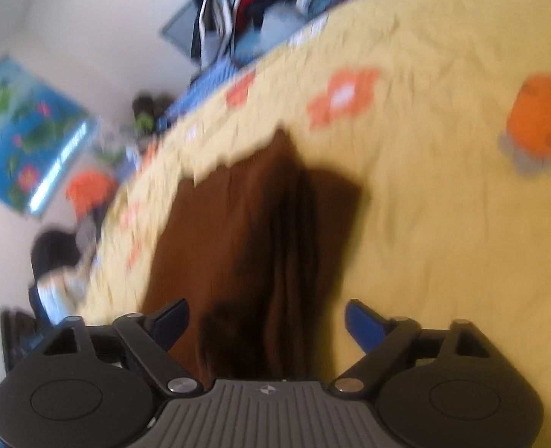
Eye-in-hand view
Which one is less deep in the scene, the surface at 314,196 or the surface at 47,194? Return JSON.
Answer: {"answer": "surface at 314,196"}
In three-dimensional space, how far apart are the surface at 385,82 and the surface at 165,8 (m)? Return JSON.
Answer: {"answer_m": 2.55}
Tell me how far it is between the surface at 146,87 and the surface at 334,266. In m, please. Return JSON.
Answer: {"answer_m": 3.10}
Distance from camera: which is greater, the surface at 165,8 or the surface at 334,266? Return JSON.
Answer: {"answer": "surface at 165,8"}
